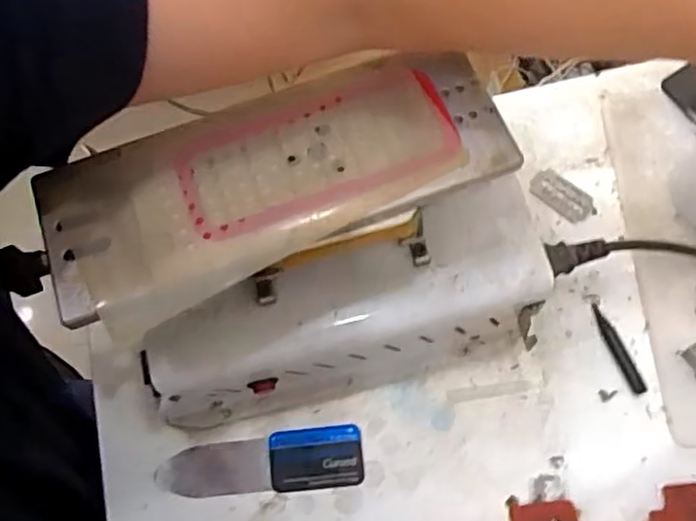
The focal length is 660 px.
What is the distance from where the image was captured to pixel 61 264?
28.0 centimetres

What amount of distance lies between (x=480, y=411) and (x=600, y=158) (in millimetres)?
193

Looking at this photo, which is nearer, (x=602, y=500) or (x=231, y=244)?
(x=231, y=244)

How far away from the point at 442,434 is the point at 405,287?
11.1cm

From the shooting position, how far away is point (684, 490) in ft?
1.233

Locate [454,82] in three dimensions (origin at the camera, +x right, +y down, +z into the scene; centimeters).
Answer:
(4.8, -8.1, 30.3)

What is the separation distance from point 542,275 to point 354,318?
3.95 inches

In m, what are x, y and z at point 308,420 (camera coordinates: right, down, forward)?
(-0.024, 0.096, 0.400)

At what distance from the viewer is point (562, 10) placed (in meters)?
0.235

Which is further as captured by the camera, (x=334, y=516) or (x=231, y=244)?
(x=334, y=516)

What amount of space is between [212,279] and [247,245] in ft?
0.067

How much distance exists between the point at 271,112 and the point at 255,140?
0.055 feet

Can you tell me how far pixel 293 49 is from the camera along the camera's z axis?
0.856 ft

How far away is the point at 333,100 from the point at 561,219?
8.21 inches

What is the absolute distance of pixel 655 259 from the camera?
424 mm

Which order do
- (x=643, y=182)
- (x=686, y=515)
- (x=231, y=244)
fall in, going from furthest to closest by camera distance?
(x=643, y=182) → (x=686, y=515) → (x=231, y=244)

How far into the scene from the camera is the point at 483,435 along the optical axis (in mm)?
396

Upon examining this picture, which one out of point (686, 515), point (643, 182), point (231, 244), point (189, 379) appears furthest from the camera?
point (643, 182)

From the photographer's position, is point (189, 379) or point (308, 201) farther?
point (189, 379)

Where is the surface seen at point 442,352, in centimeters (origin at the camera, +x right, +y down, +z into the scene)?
(5.8, 5.6, 40.7)

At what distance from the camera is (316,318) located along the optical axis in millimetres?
335

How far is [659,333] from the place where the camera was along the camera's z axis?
40.9cm

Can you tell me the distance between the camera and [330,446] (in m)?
0.392
